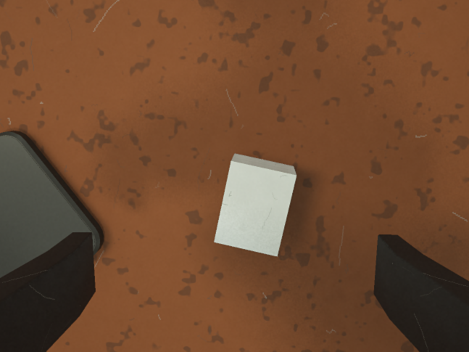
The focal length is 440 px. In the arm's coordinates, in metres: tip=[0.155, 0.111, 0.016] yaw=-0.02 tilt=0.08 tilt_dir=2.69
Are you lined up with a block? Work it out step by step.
Block: pixel (255, 204)
Where the gripper would land: (241, 226)
Gap right in the picture ≈ 0.006 m
Gap up in the picture ≈ 0.010 m
Picture right, in the arm's axes = (cos(yaw), sin(yaw)) = (cos(-0.02), sin(-0.02)) = (1.000, -0.020)
Picture up, in the arm's axes = (-sin(yaw), cos(yaw)) = (0.020, 1.000)
Move = gap right · picture right + gap up · picture up = 0.006 · (1.000, -0.020) + 0.010 · (0.020, 1.000) = (0.006, 0.010) m
Goal = tip + move = (0.155, 0.111) + (0.006, 0.010) = (0.161, 0.121) m
Length of the move = √(0.006² + 0.010²) = 0.012 m
Lined up (within 0.02 m)? 0.012 < 0.02, so yes
